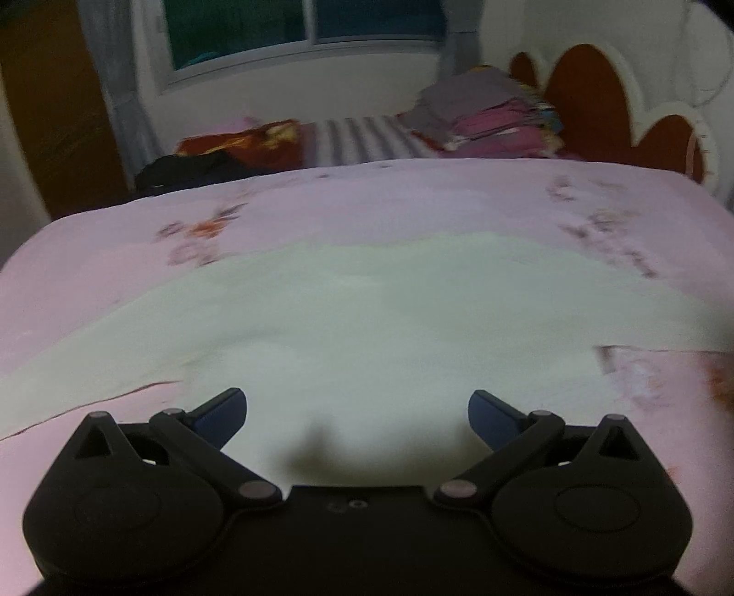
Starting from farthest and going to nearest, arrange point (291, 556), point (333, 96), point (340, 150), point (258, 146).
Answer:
point (333, 96)
point (340, 150)
point (258, 146)
point (291, 556)

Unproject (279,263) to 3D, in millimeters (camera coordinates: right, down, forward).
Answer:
(-89, -54, 370)

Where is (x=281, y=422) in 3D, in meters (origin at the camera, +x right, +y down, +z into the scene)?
(-0.058, 0.083, 0.241)

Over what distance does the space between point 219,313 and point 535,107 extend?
151.0 cm

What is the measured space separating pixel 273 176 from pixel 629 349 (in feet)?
1.89

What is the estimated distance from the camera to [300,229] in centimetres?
41.6

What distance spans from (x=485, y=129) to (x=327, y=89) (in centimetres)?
93.9

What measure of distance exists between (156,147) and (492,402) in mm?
2162

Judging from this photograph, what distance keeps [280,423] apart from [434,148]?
135.5cm

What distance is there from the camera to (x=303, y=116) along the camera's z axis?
168.7cm

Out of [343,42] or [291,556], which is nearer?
[291,556]

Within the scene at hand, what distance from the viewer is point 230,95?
4.994 ft

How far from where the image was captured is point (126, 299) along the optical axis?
13.64 inches

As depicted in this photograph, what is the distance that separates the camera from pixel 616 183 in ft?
1.70

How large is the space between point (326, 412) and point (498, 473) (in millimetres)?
193

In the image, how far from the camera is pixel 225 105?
1.55 metres

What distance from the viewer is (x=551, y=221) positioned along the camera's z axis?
0.42m

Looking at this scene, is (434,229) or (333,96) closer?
(434,229)

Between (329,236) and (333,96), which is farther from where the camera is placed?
(333,96)

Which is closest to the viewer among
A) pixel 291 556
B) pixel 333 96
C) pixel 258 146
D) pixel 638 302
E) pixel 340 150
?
pixel 291 556

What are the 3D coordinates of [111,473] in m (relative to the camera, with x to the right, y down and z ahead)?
(-0.054, 0.035, 0.053)

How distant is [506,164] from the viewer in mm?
541

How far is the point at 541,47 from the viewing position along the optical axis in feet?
3.83
